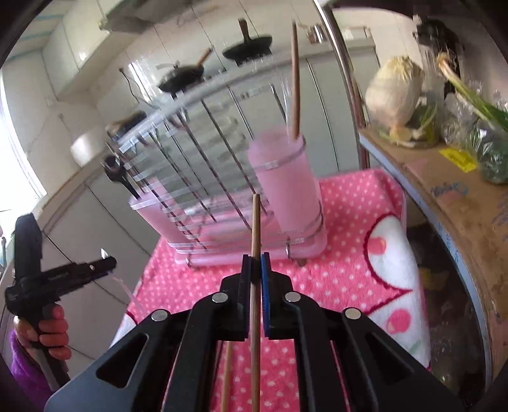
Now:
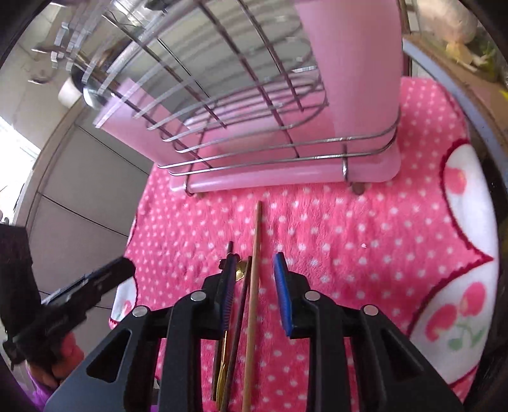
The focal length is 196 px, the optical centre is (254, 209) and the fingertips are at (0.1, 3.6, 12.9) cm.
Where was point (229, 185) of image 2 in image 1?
[217, 262]
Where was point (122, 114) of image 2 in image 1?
[155, 207]
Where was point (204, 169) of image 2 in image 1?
[202, 250]
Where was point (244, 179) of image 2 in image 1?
[227, 259]
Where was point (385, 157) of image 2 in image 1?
[316, 240]
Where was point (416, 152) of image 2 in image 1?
[346, 233]
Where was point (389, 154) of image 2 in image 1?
[319, 238]
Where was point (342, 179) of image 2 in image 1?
[287, 257]
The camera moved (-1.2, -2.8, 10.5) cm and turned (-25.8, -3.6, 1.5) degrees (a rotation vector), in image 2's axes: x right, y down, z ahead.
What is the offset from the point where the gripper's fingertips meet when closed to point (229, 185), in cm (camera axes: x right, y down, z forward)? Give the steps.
In image 1: (217, 262)
Lens distortion: too large to triangulate
Depth by eye ≈ 19.7 cm
Right of the camera = (x - centre x) · depth / focal length = (229 - 254) · 19.7 / 196 = -2.5 cm
Down from the camera = (y - centre y) · depth / focal length = (185 - 209) · 19.7 / 196 = -2.4 cm
From the fingertips = (right, down, depth) - fingertips = (-2.5, -2.4, 19.7) - (0.1, 3.6, 12.9) = (-2.6, -6.0, 6.8) cm
Between the fingers? no
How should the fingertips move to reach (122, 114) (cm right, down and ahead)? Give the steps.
In image 1: (155, 207)
Lens distortion: too large to triangulate
Depth by eye ≈ 13.7 cm
Right of the camera ≈ -12.4 cm
Down from the camera ≈ -8.9 cm
From the fingertips = (right, down, depth) - fingertips = (-12.4, -8.9, 13.7) - (0.1, 3.6, 12.9) = (-12.5, -12.5, 0.8) cm
Between the fingers? no
